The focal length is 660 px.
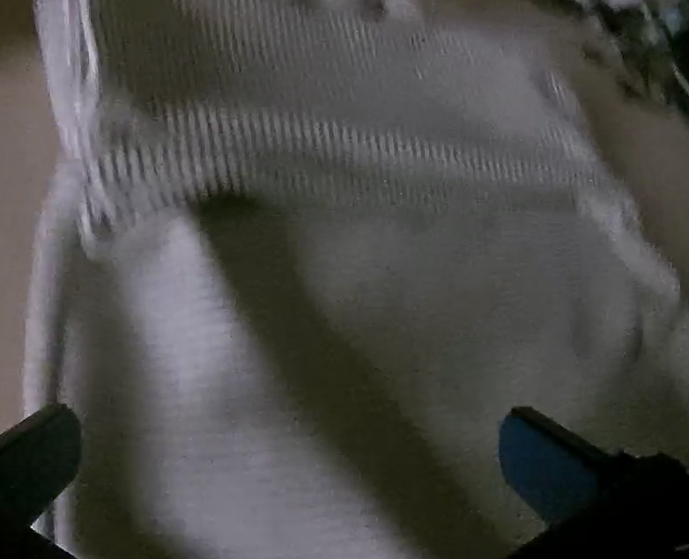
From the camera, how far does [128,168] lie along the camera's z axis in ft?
0.65

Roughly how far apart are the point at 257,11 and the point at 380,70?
0.06 m

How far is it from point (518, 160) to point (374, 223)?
85 mm

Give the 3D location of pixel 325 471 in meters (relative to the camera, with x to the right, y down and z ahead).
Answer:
(-0.005, 0.056, 0.186)

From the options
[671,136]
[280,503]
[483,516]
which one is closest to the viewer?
[280,503]

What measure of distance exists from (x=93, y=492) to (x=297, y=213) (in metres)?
0.12

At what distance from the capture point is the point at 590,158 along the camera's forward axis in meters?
0.32

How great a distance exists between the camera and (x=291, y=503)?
18.0 cm

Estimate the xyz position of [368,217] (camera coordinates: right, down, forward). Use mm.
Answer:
(9, -24, 256)

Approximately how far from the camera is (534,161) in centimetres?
30.0

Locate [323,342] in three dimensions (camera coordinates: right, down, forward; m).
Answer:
(-0.007, 0.020, 0.212)

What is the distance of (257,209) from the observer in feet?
0.74

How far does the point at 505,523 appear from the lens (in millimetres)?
207

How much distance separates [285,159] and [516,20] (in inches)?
12.43

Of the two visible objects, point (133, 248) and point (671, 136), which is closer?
point (133, 248)

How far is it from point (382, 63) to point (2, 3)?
176mm

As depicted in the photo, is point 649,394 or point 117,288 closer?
point 117,288

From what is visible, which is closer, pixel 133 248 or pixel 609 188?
pixel 133 248

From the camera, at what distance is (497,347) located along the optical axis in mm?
257

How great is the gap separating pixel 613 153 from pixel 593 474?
35.7cm

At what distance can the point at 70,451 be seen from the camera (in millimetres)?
122

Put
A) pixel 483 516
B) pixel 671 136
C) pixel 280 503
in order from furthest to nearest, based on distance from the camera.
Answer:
pixel 671 136, pixel 483 516, pixel 280 503

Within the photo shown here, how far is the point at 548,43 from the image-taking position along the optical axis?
1.532 ft
